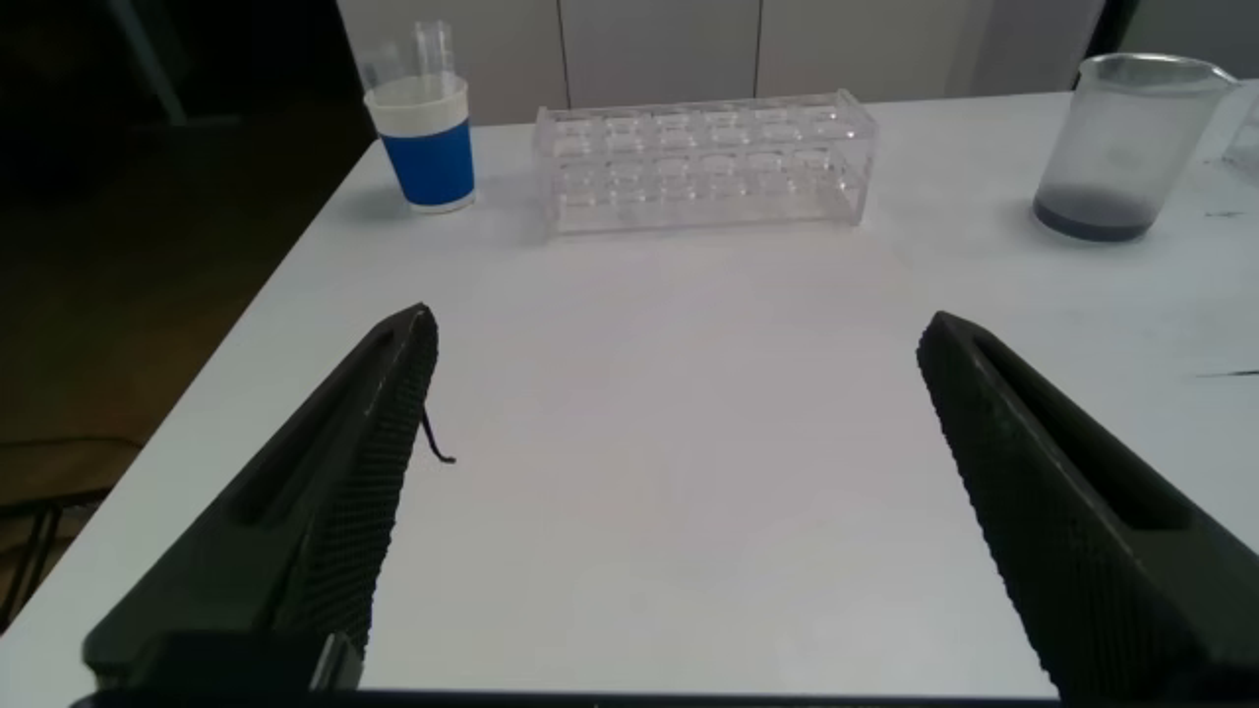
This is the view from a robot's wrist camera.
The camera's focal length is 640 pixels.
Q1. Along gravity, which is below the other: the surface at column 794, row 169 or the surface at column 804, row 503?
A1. the surface at column 804, row 503

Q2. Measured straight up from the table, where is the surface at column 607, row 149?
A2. 6.3 centimetres

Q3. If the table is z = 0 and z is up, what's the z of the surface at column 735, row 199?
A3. 2.1 centimetres

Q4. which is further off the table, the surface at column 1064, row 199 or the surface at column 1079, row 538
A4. the surface at column 1079, row 538

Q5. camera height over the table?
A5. 24.7 centimetres

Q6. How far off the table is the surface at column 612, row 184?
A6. 3.8 centimetres

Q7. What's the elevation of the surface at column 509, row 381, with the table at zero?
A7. 0.0 centimetres

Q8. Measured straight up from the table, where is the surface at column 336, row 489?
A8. 18.5 centimetres

